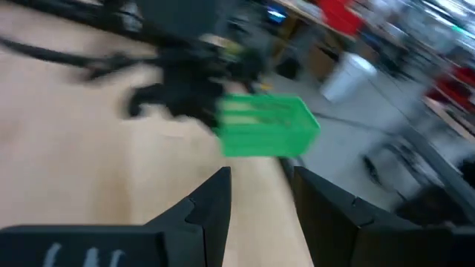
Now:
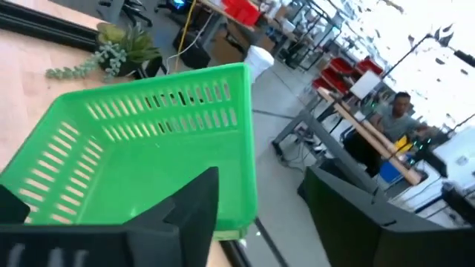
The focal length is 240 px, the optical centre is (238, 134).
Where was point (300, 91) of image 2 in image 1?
[404, 104]
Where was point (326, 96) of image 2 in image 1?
[440, 111]
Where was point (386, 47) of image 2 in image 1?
out of view
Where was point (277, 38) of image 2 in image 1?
[378, 44]
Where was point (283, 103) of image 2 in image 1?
[381, 116]
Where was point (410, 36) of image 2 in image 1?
out of view
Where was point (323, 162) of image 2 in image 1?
[429, 187]
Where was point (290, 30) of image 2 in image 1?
[397, 36]
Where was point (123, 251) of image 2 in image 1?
on the gripper
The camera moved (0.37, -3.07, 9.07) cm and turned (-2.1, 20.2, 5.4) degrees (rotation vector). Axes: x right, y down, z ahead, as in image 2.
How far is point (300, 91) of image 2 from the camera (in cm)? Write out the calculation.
Same point in image 1: (404, 104)
Lens distortion: small
Corrected for the turn = (404, 104) rotated by (2.1, -20.2, -5.4) degrees = (297, 90)
Shift in x = 297 - 300 = -3 px, too small to triangulate
Depth ≈ 476.4 cm
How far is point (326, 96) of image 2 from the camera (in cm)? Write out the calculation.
Same point in image 1: (440, 111)
Lens distortion: small
Corrected for the turn = (440, 111) rotated by (2.1, -20.2, -5.4) degrees = (323, 95)
Shift in x = 323 - 326 = -3 px, too small to triangulate
Depth ≈ 221.9 cm
